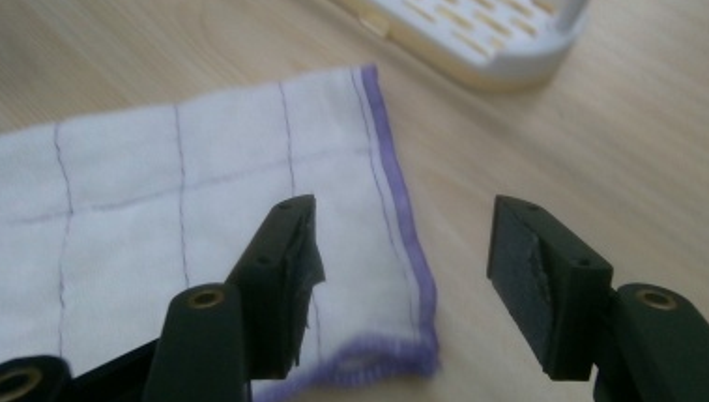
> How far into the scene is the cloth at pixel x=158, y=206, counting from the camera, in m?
0.171m
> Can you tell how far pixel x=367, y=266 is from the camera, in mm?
161mm
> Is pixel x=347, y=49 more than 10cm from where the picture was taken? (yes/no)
yes
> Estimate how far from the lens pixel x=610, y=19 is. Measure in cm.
20.5cm
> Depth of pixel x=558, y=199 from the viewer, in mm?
167mm
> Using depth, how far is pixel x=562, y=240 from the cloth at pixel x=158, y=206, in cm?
15.4cm
